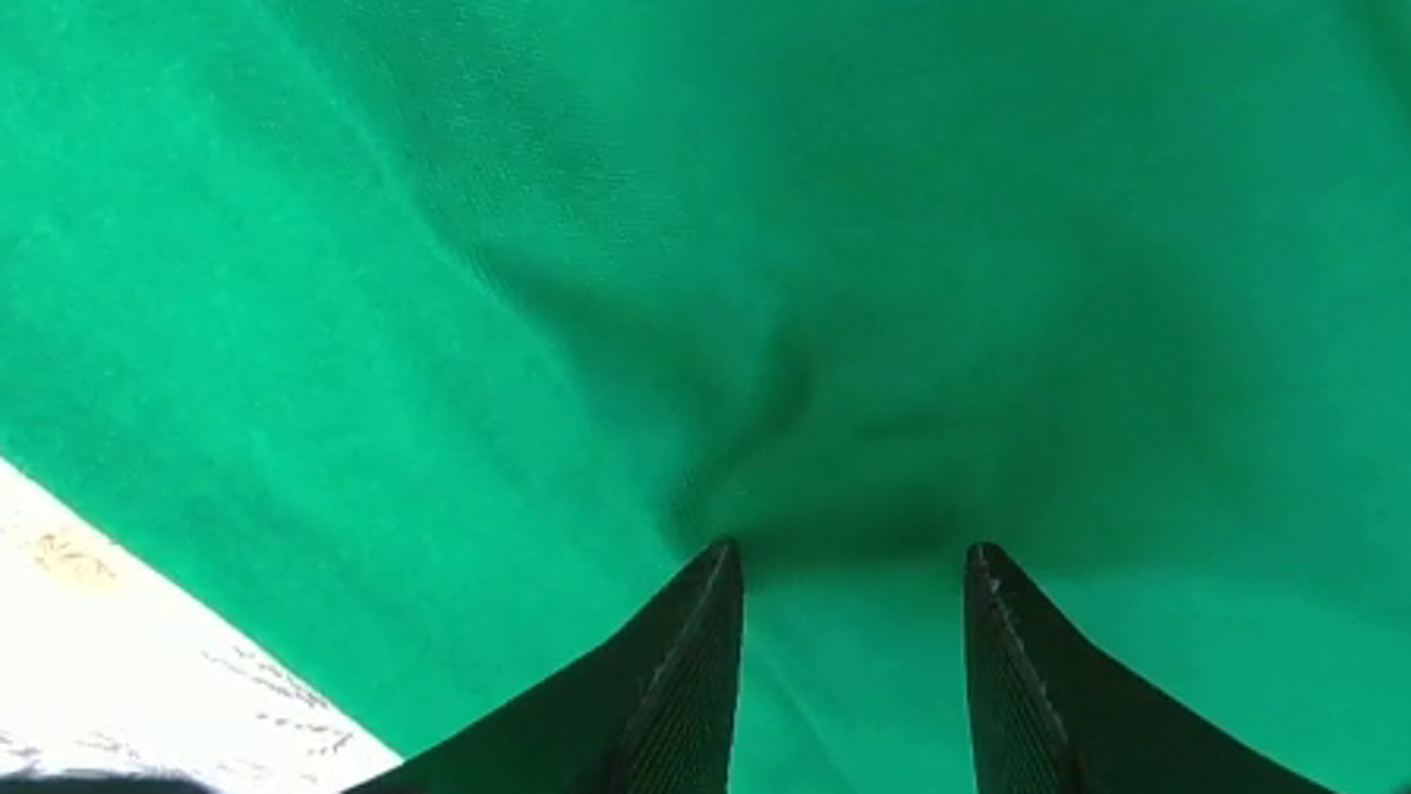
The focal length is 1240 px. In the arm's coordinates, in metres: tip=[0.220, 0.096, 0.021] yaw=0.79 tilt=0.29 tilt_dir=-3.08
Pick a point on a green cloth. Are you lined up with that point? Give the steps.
Green cloth: pixel (1214, 124)
Spot straight below the gripper: (864, 519)
Error right in the picture ≈ 0.033 m
Error up in the picture ≈ 0.056 m
Picture right, in the arm's axes = (cos(yaw), sin(yaw)) = (cos(0.79), sin(0.79)) = (0.704, 0.710)
Picture up, in the arm's axes = (-sin(yaw), cos(yaw)) = (-0.710, 0.704)
Move = error right * picture right + error up * picture up = 0.033 * (0.704, 0.710) + 0.056 * (-0.710, 0.704) = (-0.017, 0.063) m
Goal = tip + move = (0.220, 0.096) + (-0.017, 0.063) = (0.203, 0.159) m
Distance to move = sqrt((-0.017)^2 + 0.063^2) = 0.065 m
Lined up (within 0.02 m)? 0.065 >= 0.02, so no
